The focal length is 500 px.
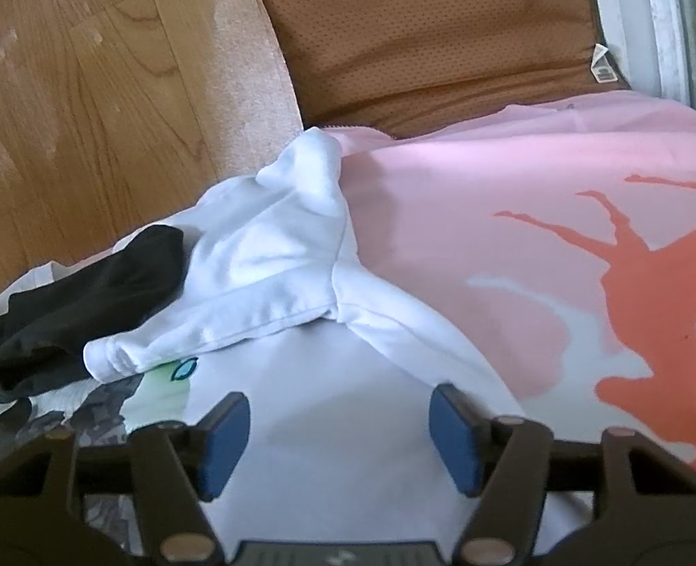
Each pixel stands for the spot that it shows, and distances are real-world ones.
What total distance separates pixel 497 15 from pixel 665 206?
0.280m

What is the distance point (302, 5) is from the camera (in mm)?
370

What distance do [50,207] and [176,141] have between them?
143 millimetres

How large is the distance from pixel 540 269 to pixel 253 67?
0.292 metres

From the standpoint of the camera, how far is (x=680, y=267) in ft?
0.545

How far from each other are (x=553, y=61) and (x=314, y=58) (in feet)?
0.742

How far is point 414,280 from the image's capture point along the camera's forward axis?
0.713 ft

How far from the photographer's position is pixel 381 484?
12.9cm

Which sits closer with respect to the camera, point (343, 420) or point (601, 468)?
point (601, 468)

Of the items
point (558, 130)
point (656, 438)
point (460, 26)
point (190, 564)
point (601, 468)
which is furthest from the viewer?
point (460, 26)

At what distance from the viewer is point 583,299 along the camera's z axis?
0.172m

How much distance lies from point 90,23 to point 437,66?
1.008 feet

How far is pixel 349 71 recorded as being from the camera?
0.403 metres

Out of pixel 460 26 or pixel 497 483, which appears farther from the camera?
pixel 460 26

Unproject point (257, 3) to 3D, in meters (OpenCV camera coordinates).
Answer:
(-0.072, -0.226, 0.360)

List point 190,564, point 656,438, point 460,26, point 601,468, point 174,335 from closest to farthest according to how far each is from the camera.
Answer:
point 190,564, point 601,468, point 656,438, point 174,335, point 460,26

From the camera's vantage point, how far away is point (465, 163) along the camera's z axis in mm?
295

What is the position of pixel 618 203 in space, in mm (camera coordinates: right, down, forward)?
(133, -39, 222)

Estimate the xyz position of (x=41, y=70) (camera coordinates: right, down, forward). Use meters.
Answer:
(-0.271, -0.188, 0.358)

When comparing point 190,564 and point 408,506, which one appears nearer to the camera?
point 190,564

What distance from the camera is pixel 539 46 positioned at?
41.4 centimetres

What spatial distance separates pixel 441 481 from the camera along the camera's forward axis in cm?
12.6

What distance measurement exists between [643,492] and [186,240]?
258 millimetres
